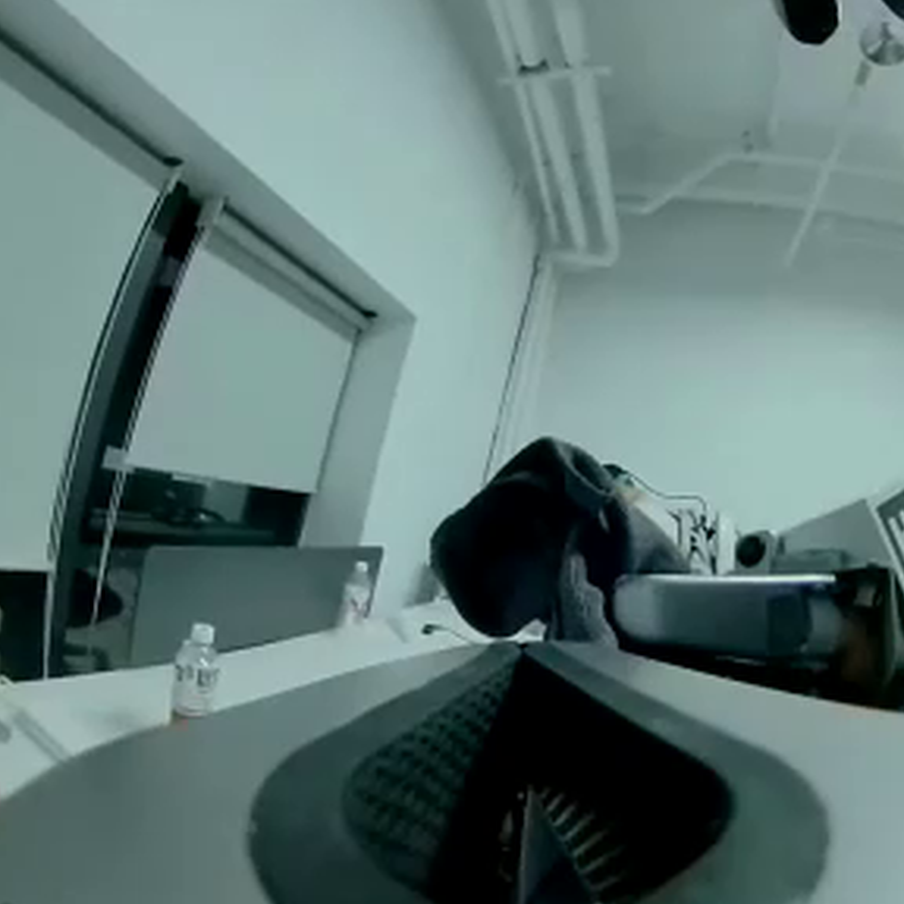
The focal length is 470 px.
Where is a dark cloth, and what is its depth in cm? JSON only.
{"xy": [547, 538], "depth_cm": 17.5}
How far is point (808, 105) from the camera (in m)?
2.15
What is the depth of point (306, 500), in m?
1.51
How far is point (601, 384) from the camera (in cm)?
275.9
